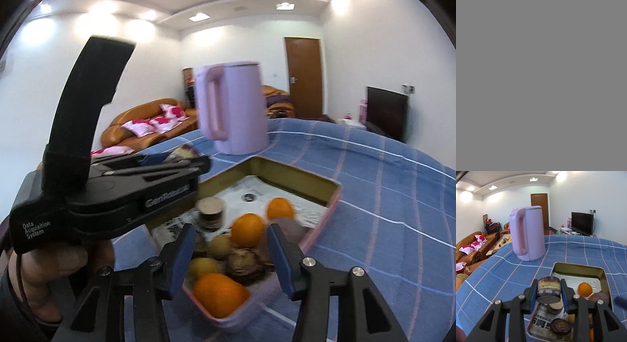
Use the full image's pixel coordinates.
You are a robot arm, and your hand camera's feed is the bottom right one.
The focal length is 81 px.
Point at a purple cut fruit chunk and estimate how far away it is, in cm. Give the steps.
Position in the image: (548, 291)
Opposite edges: (537, 290), (561, 290)
Size in pixels = 561 - 537 = 24 px
Actual size ≈ 2.9 cm
Distance from the camera = focal length · actual size / size in pixels = 81 · 2.9 / 24 = 9.8 cm
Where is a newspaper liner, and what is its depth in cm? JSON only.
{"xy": [543, 319], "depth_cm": 13.4}
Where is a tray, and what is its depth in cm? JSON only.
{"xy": [579, 266], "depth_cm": 22.0}
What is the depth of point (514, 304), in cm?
6.4
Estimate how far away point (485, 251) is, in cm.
162.4
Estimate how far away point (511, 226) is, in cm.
19.9
